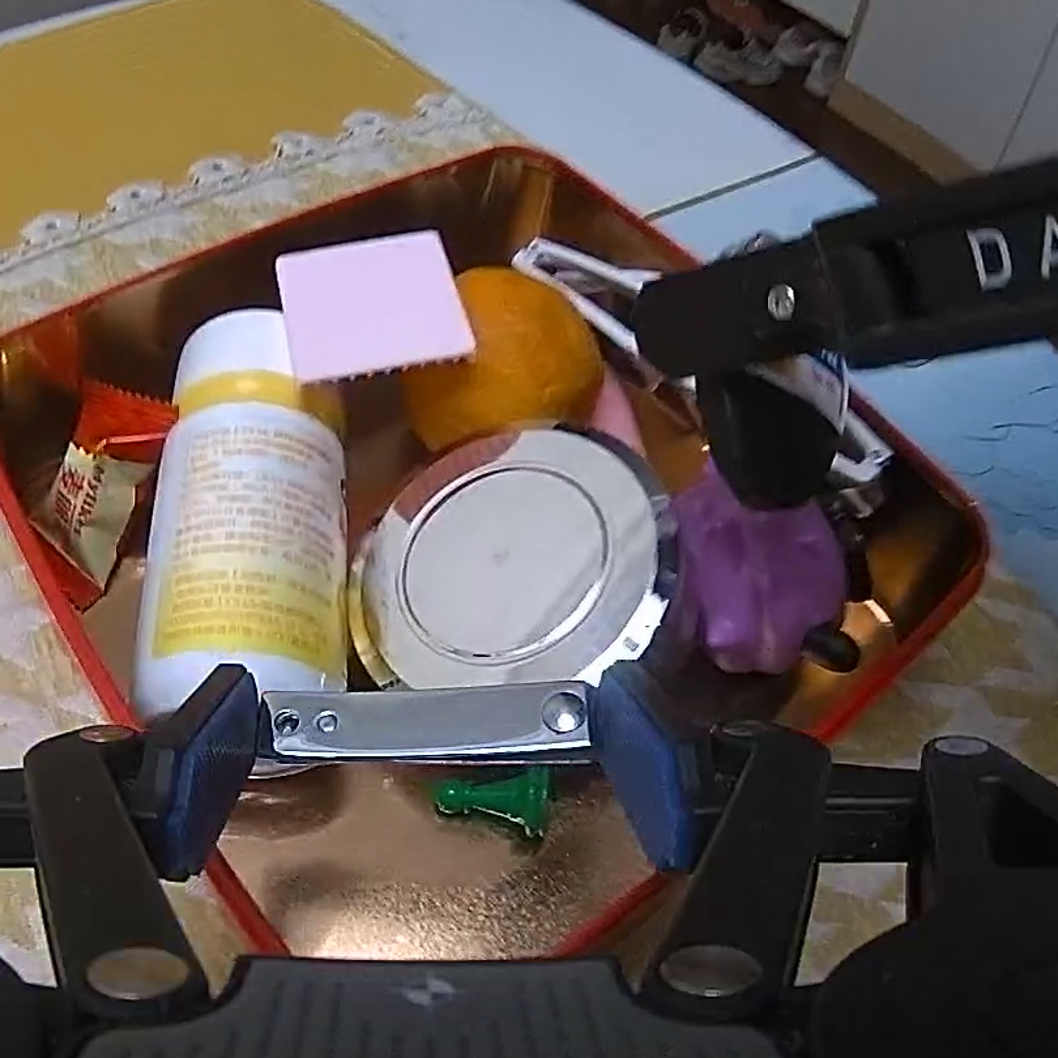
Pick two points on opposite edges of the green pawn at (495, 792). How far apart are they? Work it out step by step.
True size ~ 2.4 cm
Edge pixels: (445, 778), (551, 808)
Size in pixels = sqrt((551 - 445)**2 + (808 - 778)**2) = 110 px
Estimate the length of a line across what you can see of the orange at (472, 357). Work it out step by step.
True size ~ 4.9 cm
Edge pixels: (404, 373), (591, 330)
Size in pixels = sqrt((591 - 404)**2 + (373 - 330)**2) = 192 px
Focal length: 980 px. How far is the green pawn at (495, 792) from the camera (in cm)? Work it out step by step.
Distance = focal length * true size / size in pixels = 980 * 2.4 / 110 = 21.4 cm
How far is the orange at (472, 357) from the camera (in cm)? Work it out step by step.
Distance = focal length * true size / size in pixels = 980 * 4.9 / 192 = 25.0 cm
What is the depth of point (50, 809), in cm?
8.4
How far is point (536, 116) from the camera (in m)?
0.418
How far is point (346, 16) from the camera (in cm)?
46.2
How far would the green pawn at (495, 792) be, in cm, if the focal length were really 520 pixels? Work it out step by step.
Distance = focal length * true size / size in pixels = 520 * 2.4 / 110 = 11.3 cm
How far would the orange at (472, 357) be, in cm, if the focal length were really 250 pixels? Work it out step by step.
Distance = focal length * true size / size in pixels = 250 * 4.9 / 192 = 6.4 cm
